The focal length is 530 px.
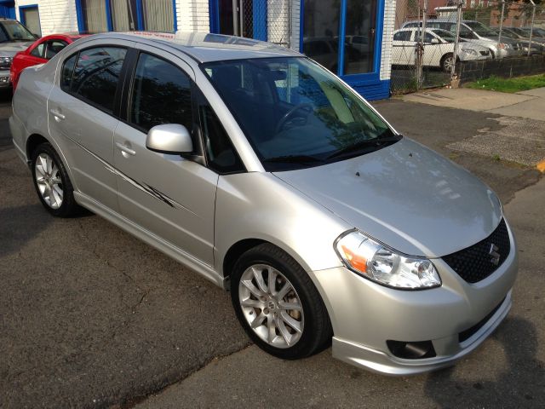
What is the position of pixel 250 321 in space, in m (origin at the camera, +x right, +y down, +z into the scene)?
(-0.13, 0.70, 3.18)

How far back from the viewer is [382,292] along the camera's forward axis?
102 inches

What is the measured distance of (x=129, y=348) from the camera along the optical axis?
3.16 metres

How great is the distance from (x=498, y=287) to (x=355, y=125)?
5.08ft

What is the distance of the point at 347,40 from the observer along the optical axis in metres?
11.5

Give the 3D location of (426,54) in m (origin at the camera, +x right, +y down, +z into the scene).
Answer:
(4.96, -4.85, 17.03)

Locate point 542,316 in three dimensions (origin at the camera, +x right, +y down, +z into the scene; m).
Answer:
(1.84, 0.76, 3.60)

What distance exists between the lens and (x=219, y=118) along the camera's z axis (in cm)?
327

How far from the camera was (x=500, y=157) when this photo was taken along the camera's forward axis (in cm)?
755

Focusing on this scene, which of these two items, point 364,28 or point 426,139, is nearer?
point 426,139

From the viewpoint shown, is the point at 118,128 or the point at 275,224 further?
the point at 118,128

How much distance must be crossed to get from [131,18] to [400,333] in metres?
11.1

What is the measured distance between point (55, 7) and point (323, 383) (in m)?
13.9

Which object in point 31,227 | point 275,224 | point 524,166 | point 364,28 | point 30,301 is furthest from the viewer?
point 364,28

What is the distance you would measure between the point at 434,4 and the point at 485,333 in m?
37.0

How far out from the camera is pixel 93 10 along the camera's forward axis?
13.0 metres

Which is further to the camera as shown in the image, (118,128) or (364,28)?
(364,28)

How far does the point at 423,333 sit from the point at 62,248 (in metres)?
3.11

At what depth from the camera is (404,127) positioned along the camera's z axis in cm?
943

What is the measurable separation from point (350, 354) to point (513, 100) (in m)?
11.5

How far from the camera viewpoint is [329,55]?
447 inches

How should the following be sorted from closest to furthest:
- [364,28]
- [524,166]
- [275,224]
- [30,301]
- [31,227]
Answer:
[275,224] < [30,301] < [31,227] < [524,166] < [364,28]

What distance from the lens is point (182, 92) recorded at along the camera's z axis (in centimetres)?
353
